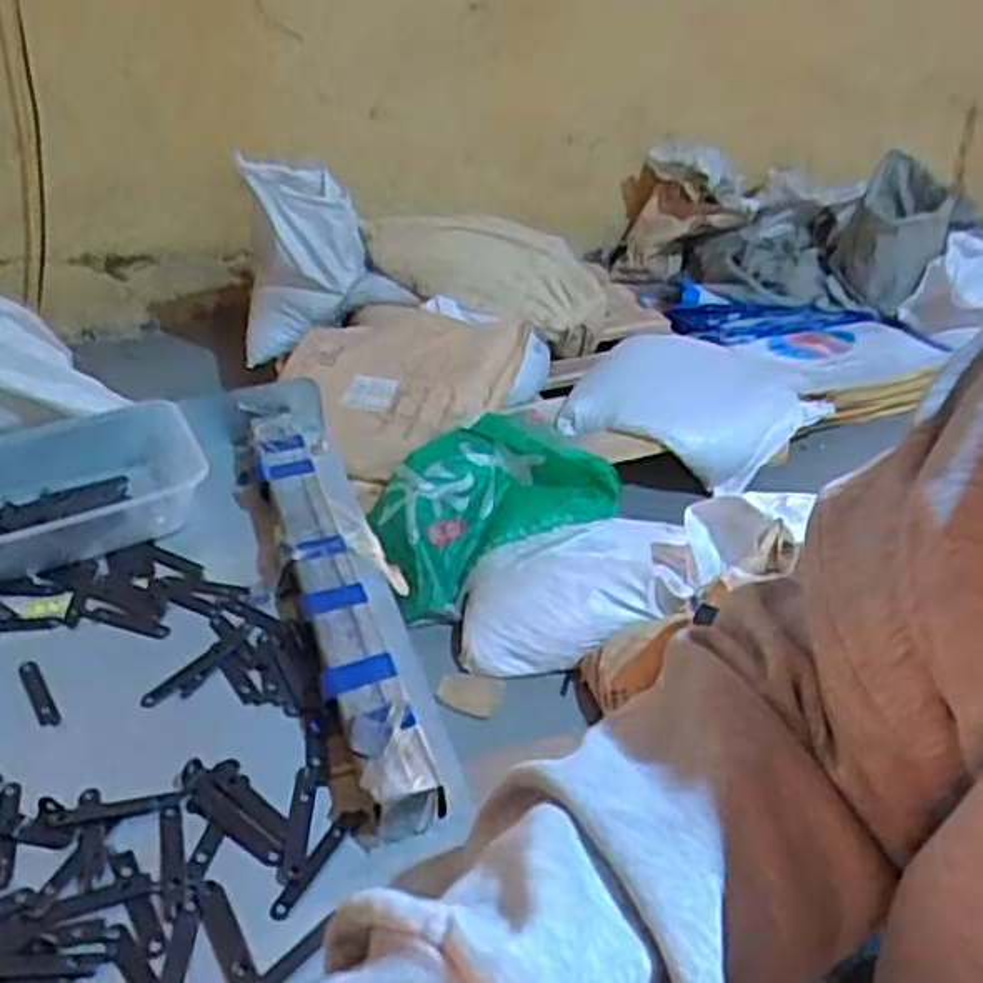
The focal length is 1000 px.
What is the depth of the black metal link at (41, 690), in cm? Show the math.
Edges: (24, 662), (53, 727)
Real size ≈ 3.3 cm
Apparent size = √((53 - 24)² + (727 - 662)²) = 71 px
Depth = focal length · real size / apparent size = 1000 · 3.3 / 71 = 46.5 cm
